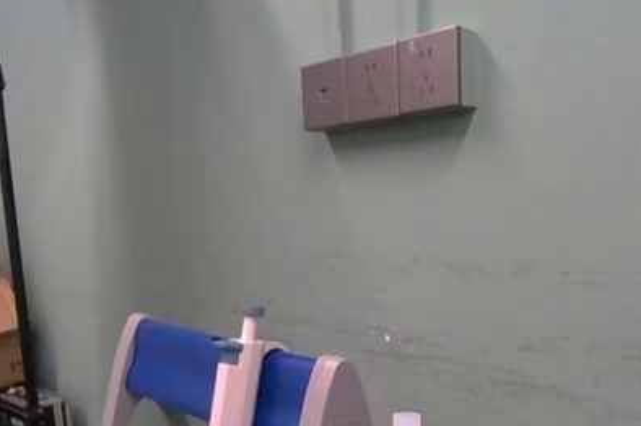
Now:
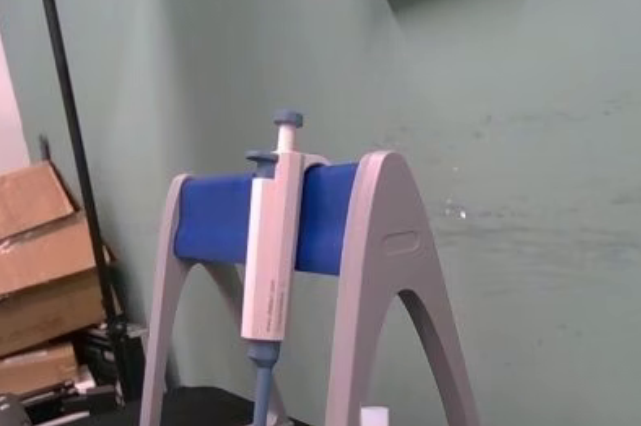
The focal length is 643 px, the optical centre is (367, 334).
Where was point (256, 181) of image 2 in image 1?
[221, 366]
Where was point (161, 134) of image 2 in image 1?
[93, 211]
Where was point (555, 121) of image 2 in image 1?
[472, 272]
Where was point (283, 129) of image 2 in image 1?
[247, 320]
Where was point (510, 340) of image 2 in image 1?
out of view
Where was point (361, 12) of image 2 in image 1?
[303, 147]
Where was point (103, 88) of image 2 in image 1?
[32, 155]
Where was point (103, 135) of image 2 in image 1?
[28, 200]
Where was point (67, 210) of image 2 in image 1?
out of view
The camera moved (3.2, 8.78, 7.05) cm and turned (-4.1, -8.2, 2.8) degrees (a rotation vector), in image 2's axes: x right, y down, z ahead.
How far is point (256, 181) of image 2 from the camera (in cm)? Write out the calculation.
Same point in image 1: (221, 366)
Lens distortion: small
Without the rotation = (221, 366) rotated by (4.1, 8.2, -2.8) degrees = (316, 324)
Shift in y = 324 − 181 = 143 px
Pixels from centre = 324 − 334 = -10 px
Depth = (focal length × move down − pixels from centre × move ahead) ÷ shift = (643 × 8.78 − (-10) × 7.05) ÷ 143 = (5645.54 − (-70.5)) ÷ 143 = 5716.04 ÷ 143 = 40.0 cm
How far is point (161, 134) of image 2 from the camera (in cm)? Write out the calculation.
Same point in image 1: (93, 211)
Lens distortion: small
Without the rotation = (93, 211) rotated by (4.1, 8.2, -2.8) degrees = (186, 181)
Shift in y = 181 − 134 = 47 px
Pixels from centre = 181 − 334 = -153 px
Depth = (focal length × move down − pixels from centre × move ahead) ÷ shift = (643 × 8.78 − (-153) × 7.05) ÷ 47 = (5645.54 − (-1078.65)) ÷ 47 = 6724.19 ÷ 47 = 143.1 cm
